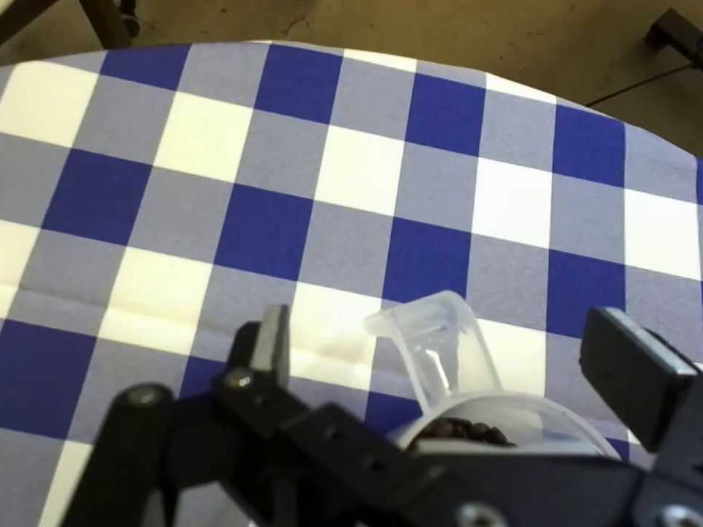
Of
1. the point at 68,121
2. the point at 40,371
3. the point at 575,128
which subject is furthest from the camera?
the point at 575,128

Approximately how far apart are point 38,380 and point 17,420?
0.02m

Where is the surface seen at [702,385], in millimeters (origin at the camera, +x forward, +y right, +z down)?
(116, 74, 26)

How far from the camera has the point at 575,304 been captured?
26.9 cm

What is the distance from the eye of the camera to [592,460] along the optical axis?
97 millimetres

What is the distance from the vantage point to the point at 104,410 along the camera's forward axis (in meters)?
0.23

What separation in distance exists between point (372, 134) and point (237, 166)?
0.240ft

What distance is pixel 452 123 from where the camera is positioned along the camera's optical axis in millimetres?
294

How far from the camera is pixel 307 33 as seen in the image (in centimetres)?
122.9

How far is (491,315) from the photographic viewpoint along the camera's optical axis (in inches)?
10.30

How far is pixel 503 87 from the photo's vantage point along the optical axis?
0.31 m

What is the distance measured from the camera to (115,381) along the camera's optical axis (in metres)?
0.23

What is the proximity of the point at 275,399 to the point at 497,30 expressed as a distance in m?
1.39

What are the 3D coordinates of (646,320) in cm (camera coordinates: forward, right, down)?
(27.2, 14.6, 2.8)

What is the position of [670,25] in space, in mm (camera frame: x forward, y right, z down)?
(1302, 753, -565)

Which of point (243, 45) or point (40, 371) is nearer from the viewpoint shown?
point (40, 371)

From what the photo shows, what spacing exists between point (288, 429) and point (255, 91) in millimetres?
231

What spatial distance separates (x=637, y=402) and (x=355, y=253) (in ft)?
0.49

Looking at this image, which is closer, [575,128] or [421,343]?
[421,343]

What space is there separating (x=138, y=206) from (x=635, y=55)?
1.42m

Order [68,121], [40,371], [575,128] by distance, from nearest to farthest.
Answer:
[40,371] → [68,121] → [575,128]

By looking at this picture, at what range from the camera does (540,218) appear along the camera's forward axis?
28.2 cm

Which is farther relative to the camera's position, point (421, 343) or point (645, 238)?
point (645, 238)
